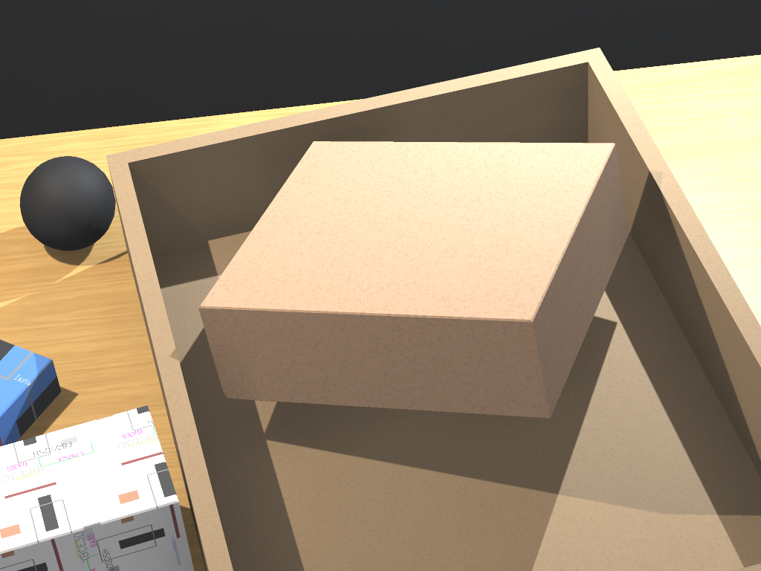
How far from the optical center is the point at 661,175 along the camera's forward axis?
3.566 ft

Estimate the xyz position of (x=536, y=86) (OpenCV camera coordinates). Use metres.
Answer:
(0.093, -0.118, 1.168)

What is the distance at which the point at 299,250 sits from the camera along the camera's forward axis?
1042mm

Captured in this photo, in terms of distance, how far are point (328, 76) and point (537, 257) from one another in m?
0.602

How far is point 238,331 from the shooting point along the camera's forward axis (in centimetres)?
101.6

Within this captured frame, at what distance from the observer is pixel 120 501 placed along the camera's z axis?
0.942 m

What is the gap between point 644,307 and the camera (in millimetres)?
1115

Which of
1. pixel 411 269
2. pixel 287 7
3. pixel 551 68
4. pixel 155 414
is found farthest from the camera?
pixel 287 7

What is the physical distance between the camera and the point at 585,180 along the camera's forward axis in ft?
3.428

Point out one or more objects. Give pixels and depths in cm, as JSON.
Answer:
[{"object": "ball", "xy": [67, 203], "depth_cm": 115.0}]

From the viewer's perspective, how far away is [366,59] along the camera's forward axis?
5.093 ft

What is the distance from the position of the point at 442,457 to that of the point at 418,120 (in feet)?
0.732

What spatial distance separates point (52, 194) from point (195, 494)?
0.909 ft

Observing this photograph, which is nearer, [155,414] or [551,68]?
[155,414]

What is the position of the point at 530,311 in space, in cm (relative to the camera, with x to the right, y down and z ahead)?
(7.3, 1.3, 95.3)

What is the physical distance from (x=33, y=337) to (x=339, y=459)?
0.687 feet

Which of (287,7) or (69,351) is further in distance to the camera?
(287,7)

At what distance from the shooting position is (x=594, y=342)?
3.603 ft
